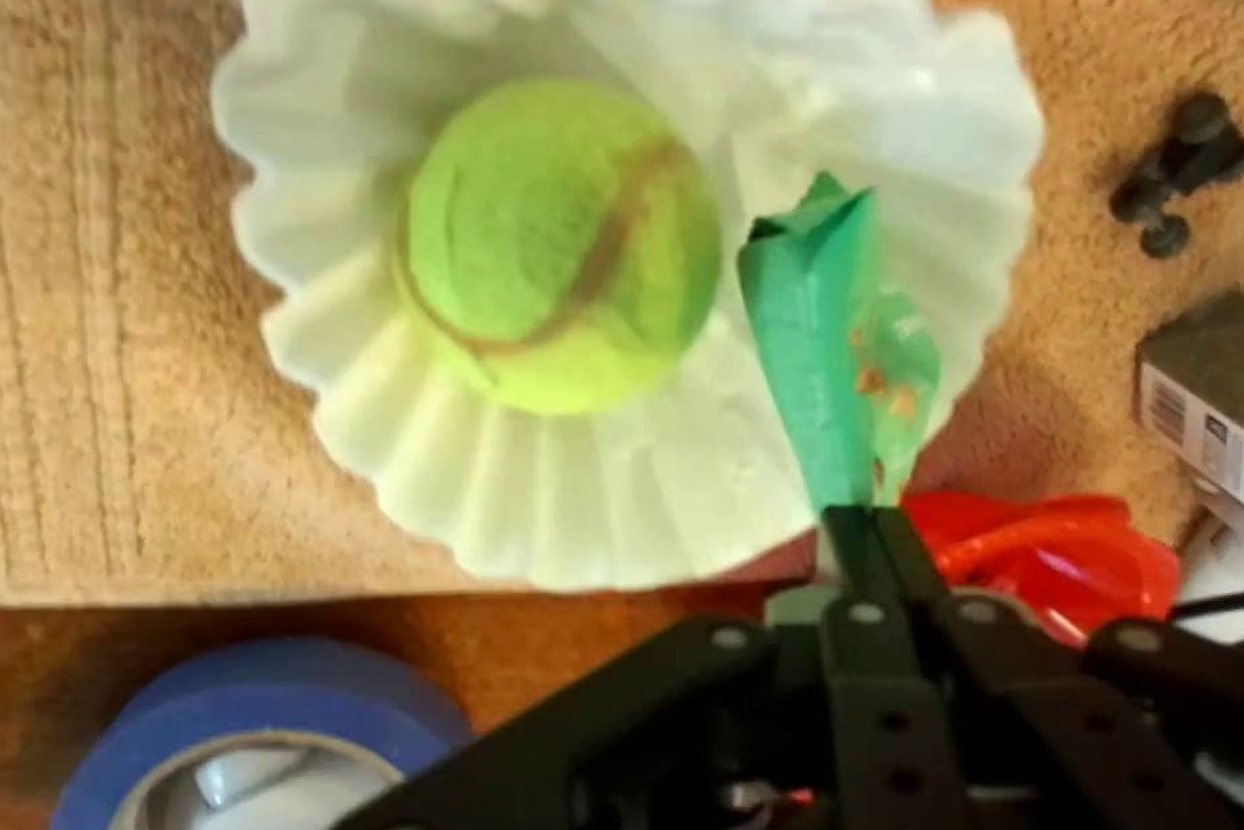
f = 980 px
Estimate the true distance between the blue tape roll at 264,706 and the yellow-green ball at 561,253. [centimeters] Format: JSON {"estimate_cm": 14.4}
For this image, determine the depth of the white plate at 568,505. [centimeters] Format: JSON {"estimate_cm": 22.2}
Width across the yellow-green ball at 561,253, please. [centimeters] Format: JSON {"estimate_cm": 5.6}
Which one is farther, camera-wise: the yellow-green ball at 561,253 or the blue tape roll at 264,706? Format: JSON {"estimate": "blue tape roll"}
